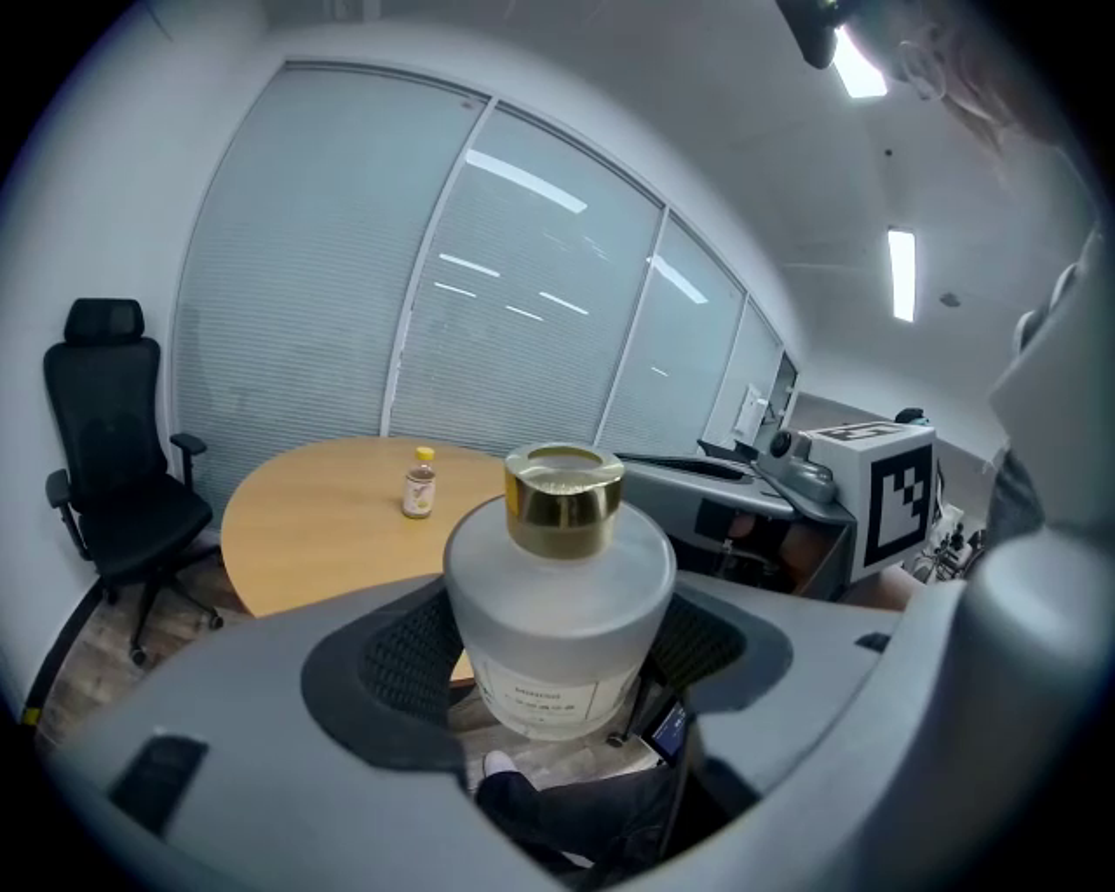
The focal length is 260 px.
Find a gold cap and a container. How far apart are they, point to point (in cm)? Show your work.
Gold cap: pixel (563, 488), depth ≈ 5.0 cm
Container: pixel (560, 574), depth ≈ 5.8 cm
Offset across the image ≈ 2.2 cm
Depth offset = 5.8 - 5.0 = 0.8 cm
Distance = √(offset across the image² + depth offset²) = √(2.2² + 0.8²) = 2.3 cm
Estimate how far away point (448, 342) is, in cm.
101.8
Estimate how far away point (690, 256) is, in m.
1.397
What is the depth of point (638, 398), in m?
1.577
